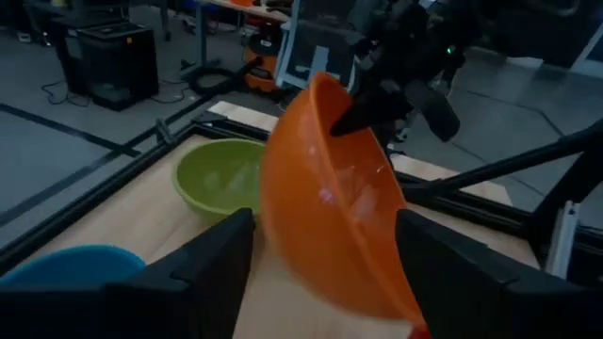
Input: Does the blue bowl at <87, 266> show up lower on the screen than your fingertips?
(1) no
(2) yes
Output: 2
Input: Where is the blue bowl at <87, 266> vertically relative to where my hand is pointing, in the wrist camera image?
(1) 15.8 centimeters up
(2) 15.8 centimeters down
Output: 2
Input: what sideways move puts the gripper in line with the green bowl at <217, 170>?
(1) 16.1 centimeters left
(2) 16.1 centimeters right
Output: 1
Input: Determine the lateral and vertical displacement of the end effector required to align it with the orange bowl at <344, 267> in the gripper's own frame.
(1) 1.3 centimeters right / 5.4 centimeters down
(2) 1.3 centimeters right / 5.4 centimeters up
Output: 1
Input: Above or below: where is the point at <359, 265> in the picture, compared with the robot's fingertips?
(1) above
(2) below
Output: 2
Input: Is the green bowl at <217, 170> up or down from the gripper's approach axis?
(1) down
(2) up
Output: 1
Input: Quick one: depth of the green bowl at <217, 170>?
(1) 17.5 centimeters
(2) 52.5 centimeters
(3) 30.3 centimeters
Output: 2
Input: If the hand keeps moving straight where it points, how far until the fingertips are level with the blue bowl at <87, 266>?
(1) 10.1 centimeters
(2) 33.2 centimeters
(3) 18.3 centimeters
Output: 3
